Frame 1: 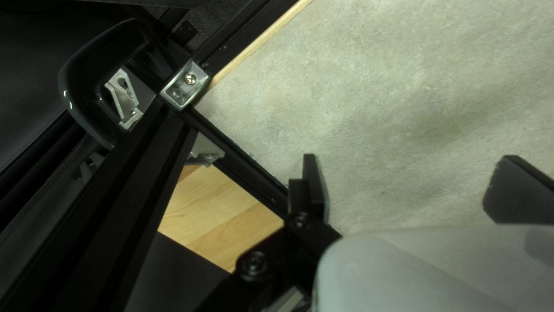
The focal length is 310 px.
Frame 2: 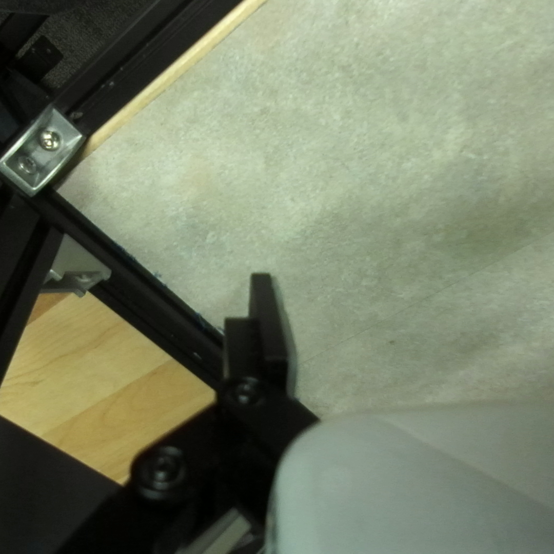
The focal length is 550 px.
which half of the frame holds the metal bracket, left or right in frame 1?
left
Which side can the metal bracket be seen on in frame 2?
left
